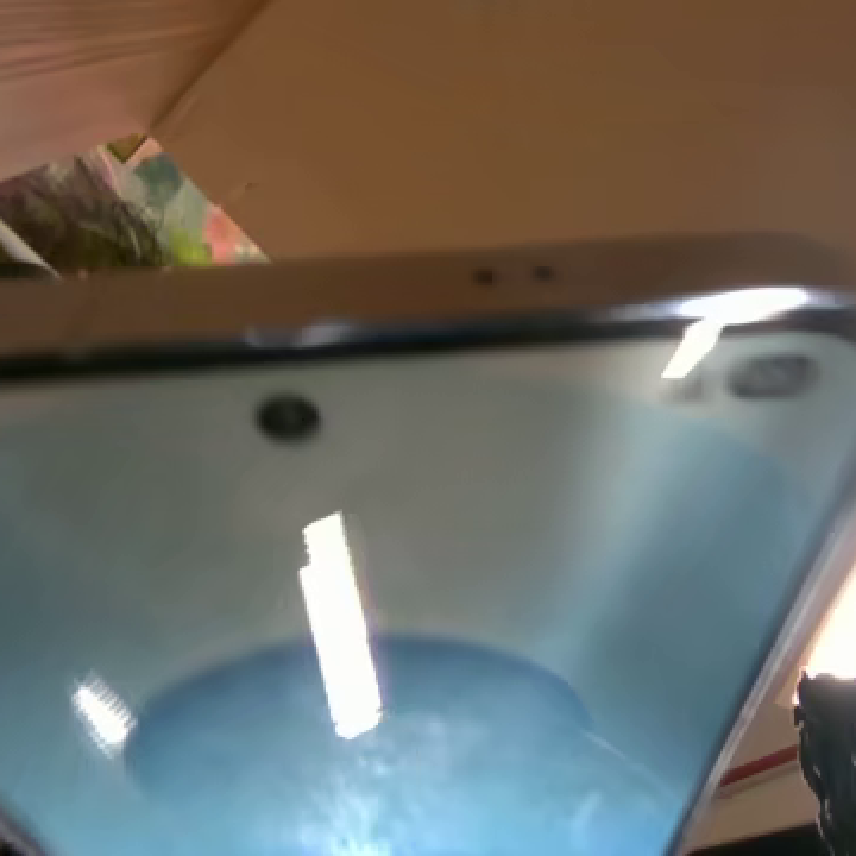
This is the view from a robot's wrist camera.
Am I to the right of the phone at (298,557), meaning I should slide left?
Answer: yep
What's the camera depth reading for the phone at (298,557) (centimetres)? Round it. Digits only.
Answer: 6
